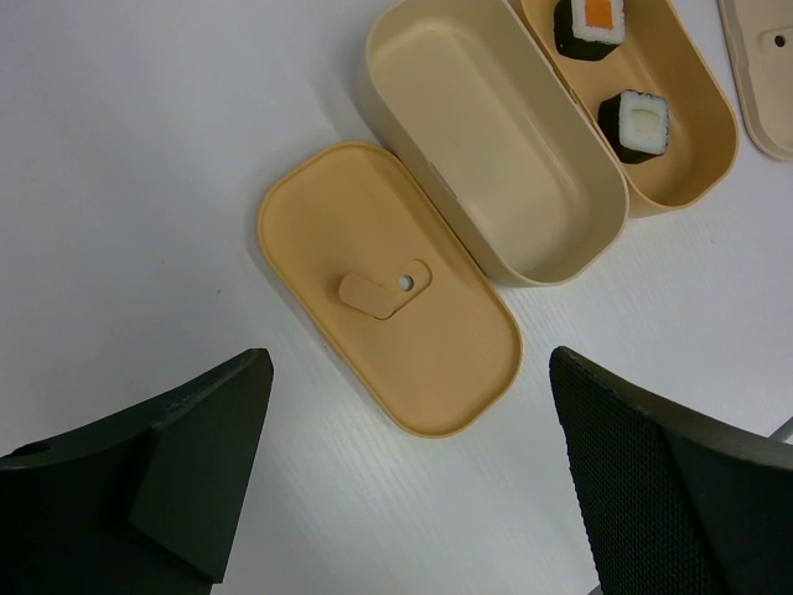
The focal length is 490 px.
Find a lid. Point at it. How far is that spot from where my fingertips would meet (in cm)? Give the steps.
Where the fingertips would meet: pixel (405, 360), depth ~ 14.9 cm
Lid: pixel (353, 236), depth ~ 29.1 cm
Forward = object depth - fingertip depth = 29.1 - 14.9 = 14.2 cm
Right of the fingertips ~ -3.0 cm
Down from the fingertips ~ -5.6 cm
Straight-line distance = sqrt(forward**2 + right**2 + down**2) = sqrt(14.2**2 + (-3.0)**2 + (-5.6)**2) = 15.6 cm
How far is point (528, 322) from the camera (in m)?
0.325
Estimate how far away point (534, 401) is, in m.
0.324
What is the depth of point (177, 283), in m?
0.270
